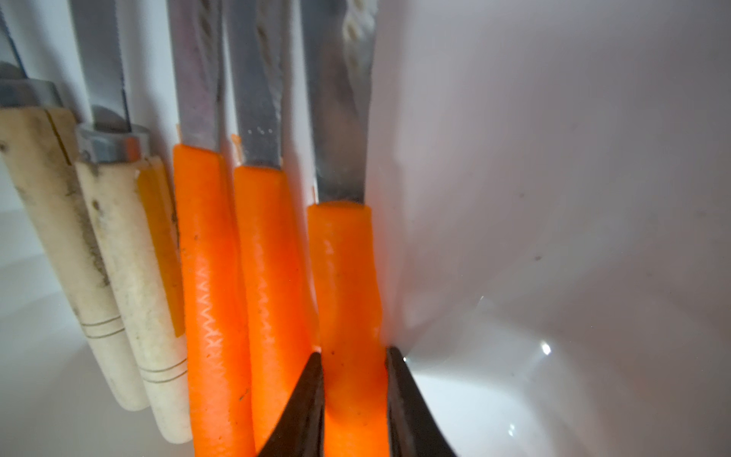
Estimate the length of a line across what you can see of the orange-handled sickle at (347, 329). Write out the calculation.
Real size ≈ 1.9 cm
Edges: (319, 332), (380, 327)
Size in the image = √((380 − 319)² + (332 − 327)²) = 61 px
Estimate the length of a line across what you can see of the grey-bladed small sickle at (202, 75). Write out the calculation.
Real size ≈ 1.3 cm
Edges: (174, 75), (221, 75)
Size in the image = 221 − 174 = 47 px
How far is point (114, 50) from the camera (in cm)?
7.1
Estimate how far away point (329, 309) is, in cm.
7.7
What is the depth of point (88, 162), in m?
0.07
